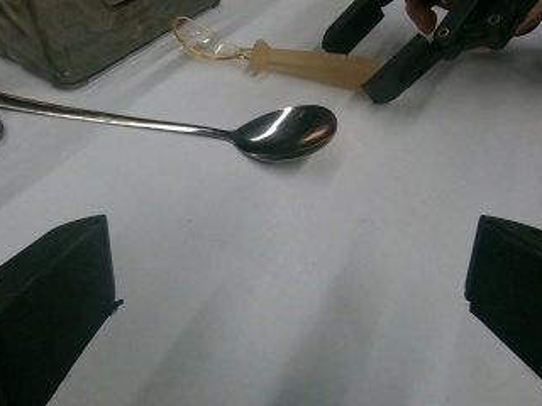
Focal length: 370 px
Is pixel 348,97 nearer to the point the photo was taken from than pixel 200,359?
No
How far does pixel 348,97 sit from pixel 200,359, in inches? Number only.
6.8
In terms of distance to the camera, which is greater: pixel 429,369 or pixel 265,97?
pixel 265,97
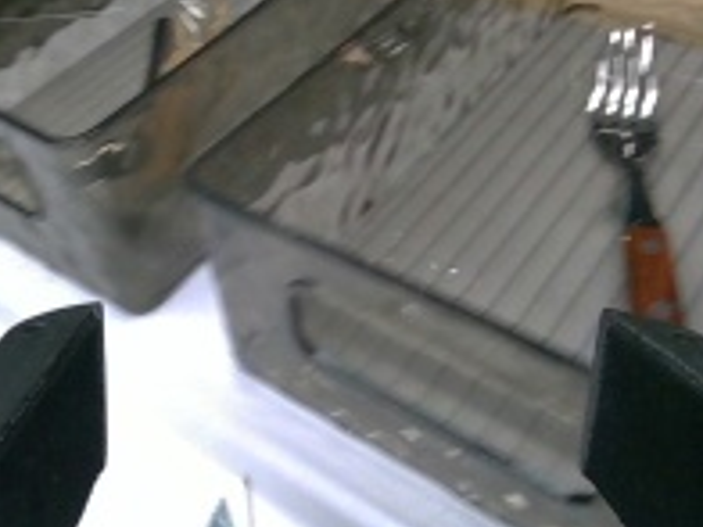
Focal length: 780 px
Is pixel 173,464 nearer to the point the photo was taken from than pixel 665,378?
No
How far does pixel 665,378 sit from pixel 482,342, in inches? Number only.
2.9
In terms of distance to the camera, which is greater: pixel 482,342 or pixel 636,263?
pixel 636,263
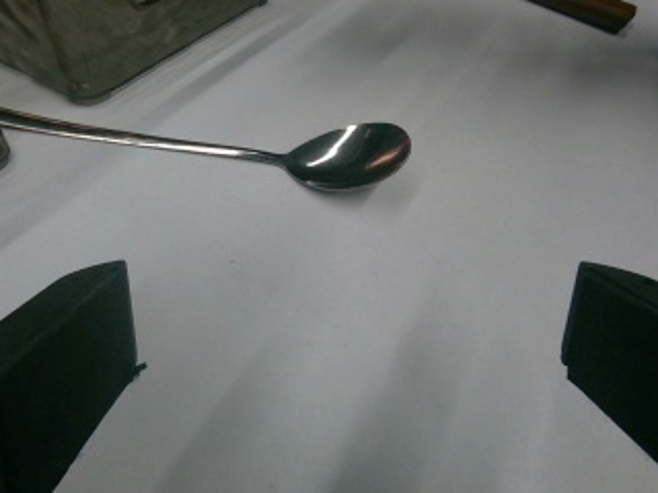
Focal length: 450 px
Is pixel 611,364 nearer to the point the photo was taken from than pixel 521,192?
Yes
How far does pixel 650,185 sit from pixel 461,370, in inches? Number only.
6.0
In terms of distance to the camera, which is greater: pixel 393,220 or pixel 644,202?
pixel 644,202
